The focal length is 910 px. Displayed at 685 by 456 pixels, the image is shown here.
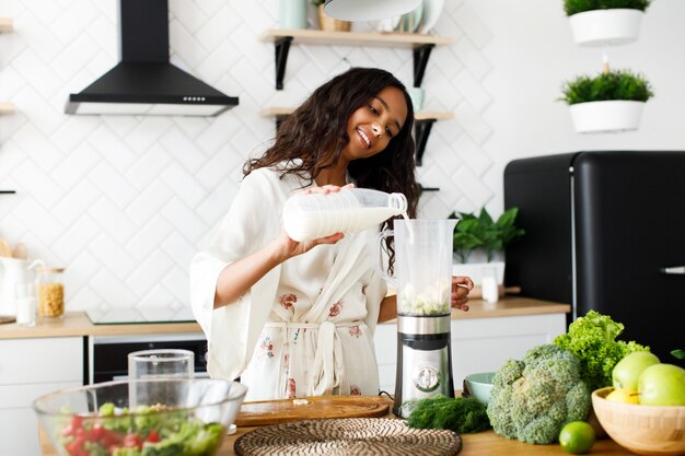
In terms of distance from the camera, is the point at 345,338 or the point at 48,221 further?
the point at 48,221

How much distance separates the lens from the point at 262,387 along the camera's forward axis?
224 cm

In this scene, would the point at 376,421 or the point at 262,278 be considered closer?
the point at 376,421

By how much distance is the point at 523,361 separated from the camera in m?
1.64

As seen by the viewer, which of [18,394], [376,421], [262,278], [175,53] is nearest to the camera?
[376,421]

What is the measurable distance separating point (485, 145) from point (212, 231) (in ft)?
4.38

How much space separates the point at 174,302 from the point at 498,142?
166cm

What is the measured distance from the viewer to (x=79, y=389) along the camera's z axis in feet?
4.60

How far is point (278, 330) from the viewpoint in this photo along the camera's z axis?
2.24 meters

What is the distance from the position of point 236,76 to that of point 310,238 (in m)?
2.27

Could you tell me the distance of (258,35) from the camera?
12.6 feet

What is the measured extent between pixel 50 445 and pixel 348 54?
2.74 meters

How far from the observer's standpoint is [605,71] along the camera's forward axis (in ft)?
12.3

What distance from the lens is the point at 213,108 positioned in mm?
3545

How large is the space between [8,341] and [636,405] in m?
2.29

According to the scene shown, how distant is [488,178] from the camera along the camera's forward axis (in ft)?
13.9

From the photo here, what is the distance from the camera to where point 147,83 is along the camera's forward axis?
3.43 metres

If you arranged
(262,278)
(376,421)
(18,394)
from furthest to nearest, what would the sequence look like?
(18,394), (262,278), (376,421)

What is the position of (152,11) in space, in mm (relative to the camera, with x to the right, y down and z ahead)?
(-745, -850, 3584)

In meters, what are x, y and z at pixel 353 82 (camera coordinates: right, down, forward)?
(0.03, -0.37, 2.34)

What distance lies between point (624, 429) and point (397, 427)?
1.34 ft

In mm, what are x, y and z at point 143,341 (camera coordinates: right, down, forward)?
(-695, 398, 3199)
